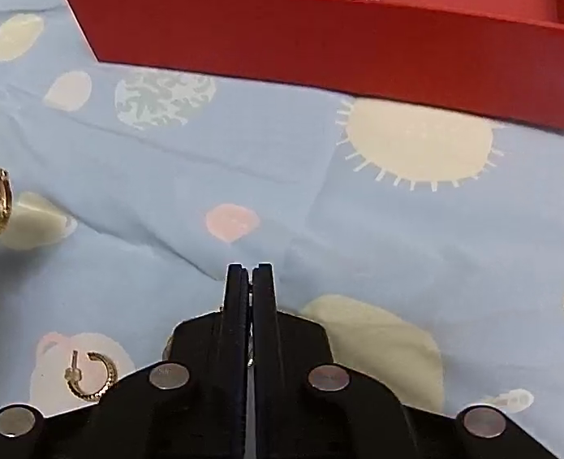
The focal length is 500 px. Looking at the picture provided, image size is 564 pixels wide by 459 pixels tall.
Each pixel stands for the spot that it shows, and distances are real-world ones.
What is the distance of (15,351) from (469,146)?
190 millimetres

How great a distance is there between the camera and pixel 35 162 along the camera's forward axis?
0.202 meters

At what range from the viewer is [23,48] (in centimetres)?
26.2

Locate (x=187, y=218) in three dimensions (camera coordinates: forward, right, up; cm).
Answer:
(17.8, -3.4, 0.4)

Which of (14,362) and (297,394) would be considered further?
(14,362)

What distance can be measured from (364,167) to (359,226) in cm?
2.6

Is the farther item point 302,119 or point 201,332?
point 302,119

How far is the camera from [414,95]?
0.195m

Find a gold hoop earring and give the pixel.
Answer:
(91, 374)

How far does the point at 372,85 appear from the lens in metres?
0.198

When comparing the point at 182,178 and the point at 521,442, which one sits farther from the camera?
the point at 182,178

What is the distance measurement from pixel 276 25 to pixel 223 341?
0.136 meters

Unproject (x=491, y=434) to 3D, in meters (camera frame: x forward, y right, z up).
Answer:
(0.069, 0.033, -0.033)

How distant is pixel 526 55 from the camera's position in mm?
157

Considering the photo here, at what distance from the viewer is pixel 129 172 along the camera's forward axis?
0.194m

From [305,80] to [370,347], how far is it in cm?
11.7

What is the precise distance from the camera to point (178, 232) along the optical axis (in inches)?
6.91

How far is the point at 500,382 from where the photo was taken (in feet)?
0.457
